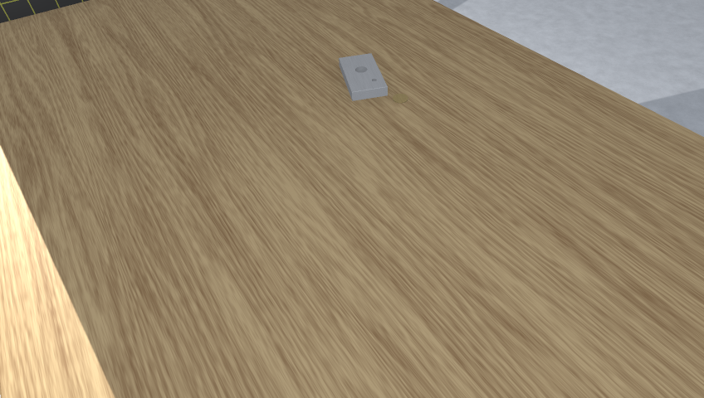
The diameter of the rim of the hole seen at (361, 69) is 0.019 meters.
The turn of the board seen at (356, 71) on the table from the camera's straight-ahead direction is 9 degrees.
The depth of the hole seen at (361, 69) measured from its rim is 0.007 meters.
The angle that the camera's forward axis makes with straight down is 45 degrees.
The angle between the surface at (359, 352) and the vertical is 90 degrees.
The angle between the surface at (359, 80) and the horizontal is 0 degrees.
